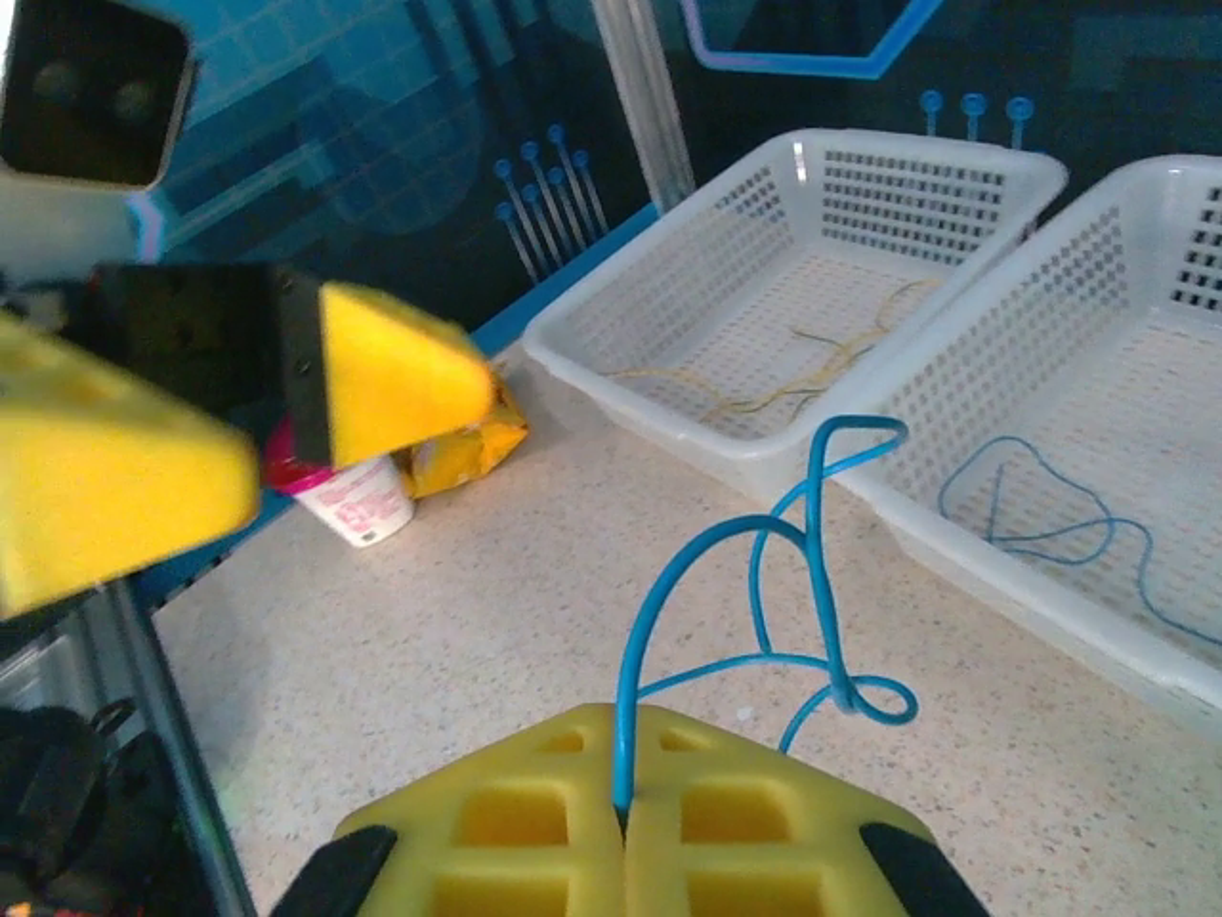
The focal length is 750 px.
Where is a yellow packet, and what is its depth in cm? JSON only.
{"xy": [461, 457], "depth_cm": 61.8}
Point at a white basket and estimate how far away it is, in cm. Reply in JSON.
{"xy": [825, 224], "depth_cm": 69.6}
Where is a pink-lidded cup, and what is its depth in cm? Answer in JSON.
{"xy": [363, 501], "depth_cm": 58.9}
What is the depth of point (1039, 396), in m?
0.50
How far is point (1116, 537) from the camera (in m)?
0.42
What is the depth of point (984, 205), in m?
0.57
